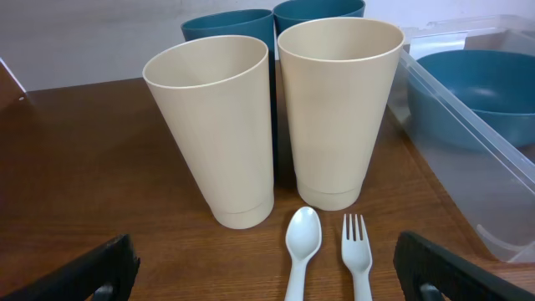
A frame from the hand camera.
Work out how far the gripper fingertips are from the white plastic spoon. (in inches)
6.7 in
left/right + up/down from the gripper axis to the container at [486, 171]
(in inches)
6.4 in right, 1.2 in down
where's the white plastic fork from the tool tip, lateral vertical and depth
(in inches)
3.1 in right, 4.5 in down, 4.4 in forward
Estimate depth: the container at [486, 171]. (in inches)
7.9 in
